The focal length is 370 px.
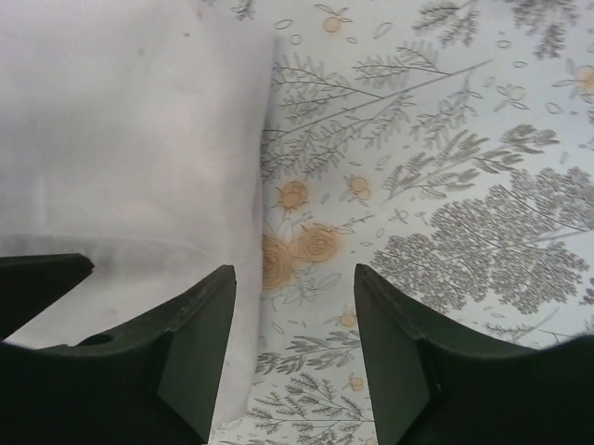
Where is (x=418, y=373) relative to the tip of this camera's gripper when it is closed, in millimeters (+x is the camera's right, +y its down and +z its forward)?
(25, 10, -78)

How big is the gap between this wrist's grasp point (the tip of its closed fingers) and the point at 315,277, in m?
0.12

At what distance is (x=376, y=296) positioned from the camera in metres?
0.11

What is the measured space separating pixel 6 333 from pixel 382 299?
178mm

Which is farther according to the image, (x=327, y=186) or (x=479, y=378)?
(x=327, y=186)

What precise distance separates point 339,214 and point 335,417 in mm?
186

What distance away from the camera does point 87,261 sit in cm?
19.4

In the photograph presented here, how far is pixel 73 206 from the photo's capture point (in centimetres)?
20.2

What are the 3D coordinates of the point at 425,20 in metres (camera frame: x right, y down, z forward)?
(0.073, -0.117, 0.205)

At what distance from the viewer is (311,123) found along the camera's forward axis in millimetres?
231

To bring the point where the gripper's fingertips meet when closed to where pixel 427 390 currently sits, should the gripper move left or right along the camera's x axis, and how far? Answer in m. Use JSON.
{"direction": "right", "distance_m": 0.025}

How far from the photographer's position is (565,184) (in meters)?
0.23

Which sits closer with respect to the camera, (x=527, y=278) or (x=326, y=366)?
(x=527, y=278)

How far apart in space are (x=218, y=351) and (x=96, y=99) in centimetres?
14.2

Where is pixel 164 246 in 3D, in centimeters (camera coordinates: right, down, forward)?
(-7.7, 1.1, 21.1)

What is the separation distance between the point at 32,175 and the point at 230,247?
0.366ft

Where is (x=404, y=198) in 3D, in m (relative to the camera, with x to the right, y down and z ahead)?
(0.071, -0.018, 0.242)

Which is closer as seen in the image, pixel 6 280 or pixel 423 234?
pixel 6 280

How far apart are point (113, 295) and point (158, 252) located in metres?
0.04

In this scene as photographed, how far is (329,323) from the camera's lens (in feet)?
0.92

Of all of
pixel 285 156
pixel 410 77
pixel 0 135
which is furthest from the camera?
pixel 285 156

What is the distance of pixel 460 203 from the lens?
0.24m

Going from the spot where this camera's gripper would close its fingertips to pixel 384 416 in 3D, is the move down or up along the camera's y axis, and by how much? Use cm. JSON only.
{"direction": "down", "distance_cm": 3.3}

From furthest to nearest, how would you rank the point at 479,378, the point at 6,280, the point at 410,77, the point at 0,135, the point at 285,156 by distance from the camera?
1. the point at 285,156
2. the point at 410,77
3. the point at 0,135
4. the point at 6,280
5. the point at 479,378

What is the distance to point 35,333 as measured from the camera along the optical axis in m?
0.22

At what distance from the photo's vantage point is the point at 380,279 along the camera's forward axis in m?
0.12
